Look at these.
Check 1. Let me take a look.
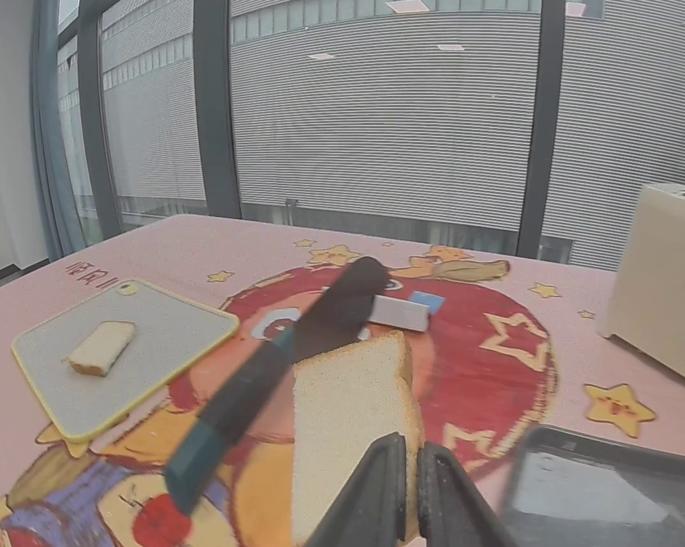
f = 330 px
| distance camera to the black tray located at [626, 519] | 12 centimeters |
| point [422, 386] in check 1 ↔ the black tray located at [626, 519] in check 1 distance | 17 centimeters |
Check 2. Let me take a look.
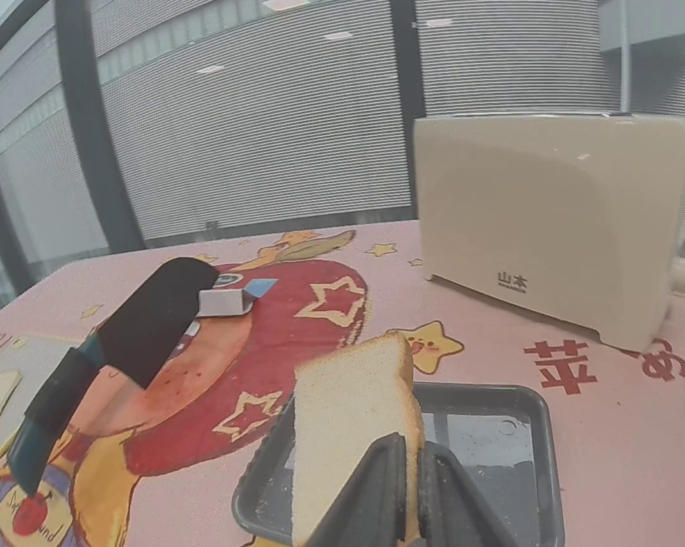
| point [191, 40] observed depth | 115 centimeters |
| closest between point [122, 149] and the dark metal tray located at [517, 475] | the dark metal tray located at [517, 475] |
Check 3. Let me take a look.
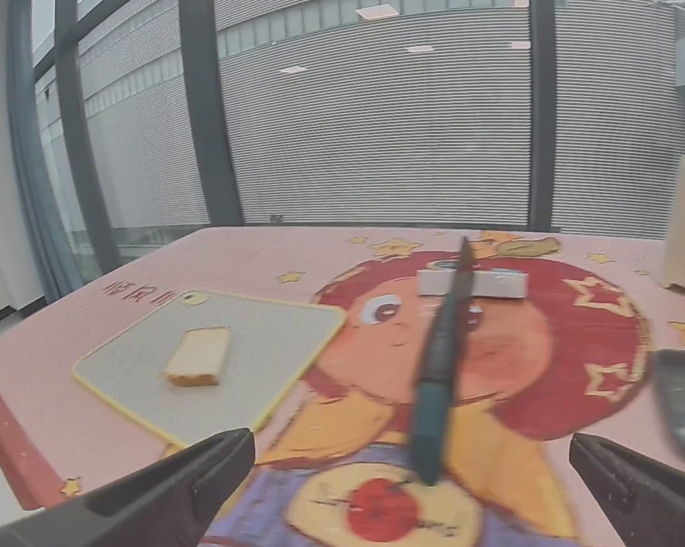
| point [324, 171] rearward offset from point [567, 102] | 58 centimeters |
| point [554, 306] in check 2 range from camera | 22 centimeters |
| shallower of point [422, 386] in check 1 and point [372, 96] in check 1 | point [422, 386] in check 1 |
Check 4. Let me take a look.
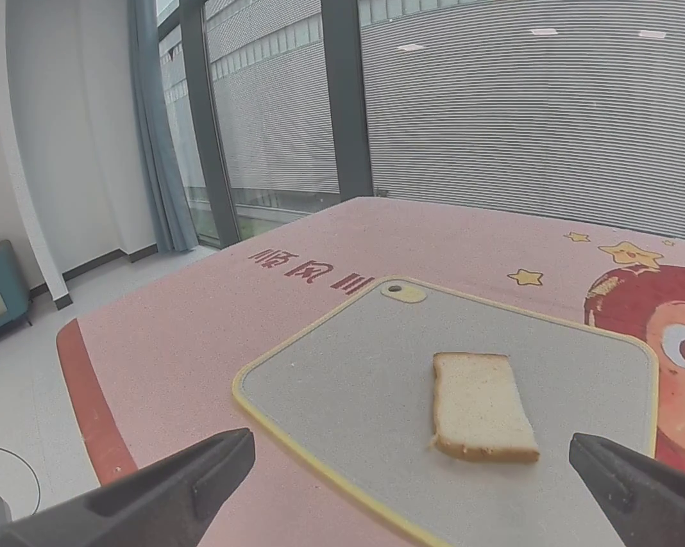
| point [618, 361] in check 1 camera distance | 24 centimeters |
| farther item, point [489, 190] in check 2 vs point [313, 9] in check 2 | point [313, 9] in check 2 |
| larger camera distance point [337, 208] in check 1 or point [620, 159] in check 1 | point [337, 208] in check 1 |
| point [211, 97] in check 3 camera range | 149 centimeters |
